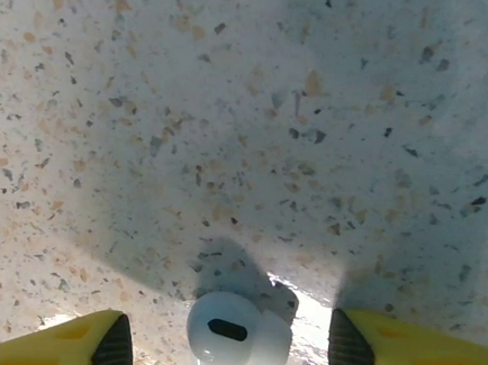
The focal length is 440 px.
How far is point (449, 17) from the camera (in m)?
0.07
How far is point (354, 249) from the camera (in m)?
0.09
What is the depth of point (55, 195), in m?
0.10
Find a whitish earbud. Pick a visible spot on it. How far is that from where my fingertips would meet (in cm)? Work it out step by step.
Where the fingertips would meet: at (229, 331), depth ≈ 9.3 cm
Whitish earbud: at (233, 337), depth ≈ 8.8 cm
Forward = object depth - fingertip depth = 8.8 - 9.3 = -0.5 cm
Right of the fingertips ≈ 0.1 cm
Down from the fingertips ≈ -0.1 cm
Total distance = √(forward² + right² + down²) = √((-0.5)² + 0.1² + (-0.1)²) = 0.5 cm
